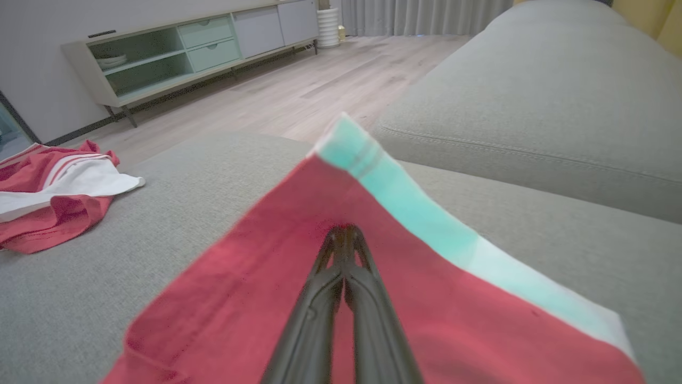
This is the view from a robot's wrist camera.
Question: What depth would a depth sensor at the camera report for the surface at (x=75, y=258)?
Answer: 21.2 centimetres

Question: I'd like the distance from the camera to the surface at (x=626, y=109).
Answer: 33.8 centimetres

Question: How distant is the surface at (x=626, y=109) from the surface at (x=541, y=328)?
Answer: 41.6 centimetres

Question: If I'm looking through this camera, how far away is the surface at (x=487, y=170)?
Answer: 36.3 centimetres

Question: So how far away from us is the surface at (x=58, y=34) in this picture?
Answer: 141.9 centimetres

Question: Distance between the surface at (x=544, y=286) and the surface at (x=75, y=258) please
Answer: 34.0 centimetres

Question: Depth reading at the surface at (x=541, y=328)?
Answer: 12.2 centimetres

